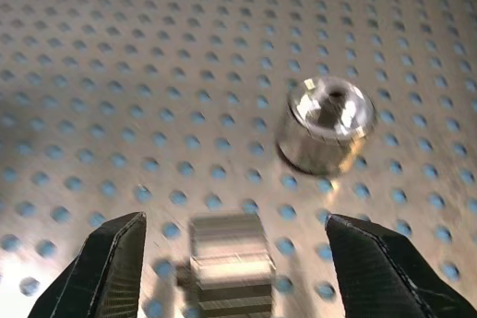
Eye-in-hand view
**Is the breadth of the metal roller near 327,123 smaller than 0.064 m? Yes or no?**
yes

